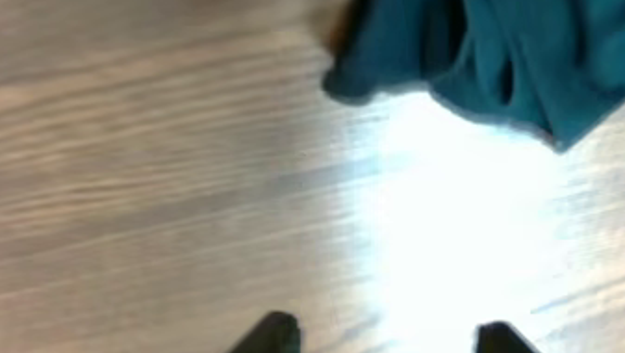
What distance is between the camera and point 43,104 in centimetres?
24.9

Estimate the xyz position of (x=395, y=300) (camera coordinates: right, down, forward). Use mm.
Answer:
(42, 61, 302)

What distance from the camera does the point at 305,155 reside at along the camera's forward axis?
0.26 metres

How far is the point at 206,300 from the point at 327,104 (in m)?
0.12

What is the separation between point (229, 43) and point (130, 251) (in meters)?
0.11

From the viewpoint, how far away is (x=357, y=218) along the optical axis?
275 mm

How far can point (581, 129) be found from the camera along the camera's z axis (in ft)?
0.80

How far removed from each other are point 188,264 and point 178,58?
0.335 ft

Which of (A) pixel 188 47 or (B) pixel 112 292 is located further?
(B) pixel 112 292

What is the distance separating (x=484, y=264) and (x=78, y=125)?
0.19 metres

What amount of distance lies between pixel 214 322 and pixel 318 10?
16.8 cm

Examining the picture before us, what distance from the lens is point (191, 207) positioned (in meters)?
0.27

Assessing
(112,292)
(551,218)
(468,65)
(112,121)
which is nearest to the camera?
(468,65)

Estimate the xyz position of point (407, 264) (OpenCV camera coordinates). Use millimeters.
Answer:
(46, 42, 289)

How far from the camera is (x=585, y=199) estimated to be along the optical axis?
266 millimetres

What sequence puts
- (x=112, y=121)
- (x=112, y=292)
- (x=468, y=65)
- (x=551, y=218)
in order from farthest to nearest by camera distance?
(x=112, y=292) → (x=551, y=218) → (x=112, y=121) → (x=468, y=65)

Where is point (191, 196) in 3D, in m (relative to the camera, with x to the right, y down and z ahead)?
(-0.051, 0.008, 0.271)

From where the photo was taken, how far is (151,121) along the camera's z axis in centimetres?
25.1

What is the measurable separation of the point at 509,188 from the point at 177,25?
0.510 ft

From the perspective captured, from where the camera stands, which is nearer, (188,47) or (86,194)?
(188,47)

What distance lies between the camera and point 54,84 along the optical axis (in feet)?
0.80

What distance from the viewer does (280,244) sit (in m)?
0.28

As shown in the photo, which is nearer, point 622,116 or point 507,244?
point 622,116
